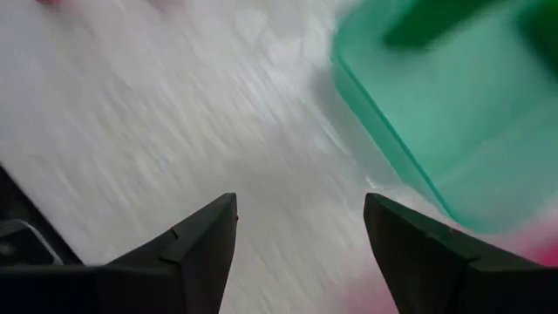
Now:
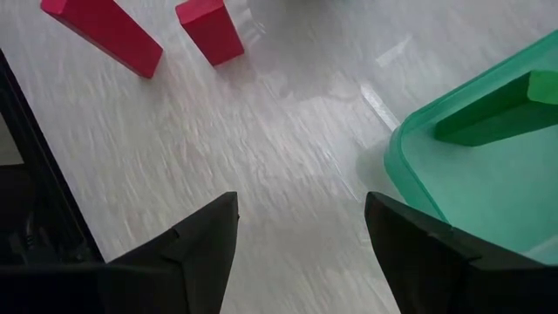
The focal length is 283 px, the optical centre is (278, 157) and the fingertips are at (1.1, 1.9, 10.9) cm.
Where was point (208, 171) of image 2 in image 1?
[143, 107]
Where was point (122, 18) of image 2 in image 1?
out of view
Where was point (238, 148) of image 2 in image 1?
[173, 78]
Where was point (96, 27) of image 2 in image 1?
out of view
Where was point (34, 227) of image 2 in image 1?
out of view
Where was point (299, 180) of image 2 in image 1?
[245, 108]
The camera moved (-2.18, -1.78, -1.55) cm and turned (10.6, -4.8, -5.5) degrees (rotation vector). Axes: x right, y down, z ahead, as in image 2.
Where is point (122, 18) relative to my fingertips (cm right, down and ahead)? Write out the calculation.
In image 1: out of view, so can't triangulate
Depth by eye ≈ 19.0 cm
Right of the camera ≈ -10.6 cm
Down from the camera ≈ -9.5 cm
Offset = (right, down, depth) − fingertips = (-10.6, -9.5, 19.0) − (1.1, 1.9, 10.9) = (-11.7, -11.4, 8.1) cm
Would closing now pinch that exact spot? no
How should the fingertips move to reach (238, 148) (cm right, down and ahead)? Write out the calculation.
In image 1: (173, 78)
Lens distortion: small
With the camera's turn undone = (173, 78) rotated by (-10.6, 4.8, 5.5) degrees = (207, 126)
Shift in x = 207 − 238 = -31 px
Pixels from centre = 207 − 278 = -71 px
Depth = (focal length × move right − pixels from centre × move ahead) ÷ shift = (283 × (-2.18) − (-71) × (-1.55)) ÷ (-31) = (-616.94 − 110.05) ÷ (-31) = -726.99 ÷ (-31) = 23.5 cm
Right of the camera = (x − centre x) × depth ÷ focal length = (238 − 278) × 23.5 ÷ 283 = -3.3 cm
Down from the camera = (y − centre y) × depth ÷ focal length = (148 − 157) × 23.5 ÷ 283 = -0.7 cm
Offset = (right, down, depth) − fingertips = (-3.3, -0.7, 23.5) − (1.1, 1.9, 10.9) = (-4.4, -2.6, 12.6) cm
Would closing now pinch that exact spot? no
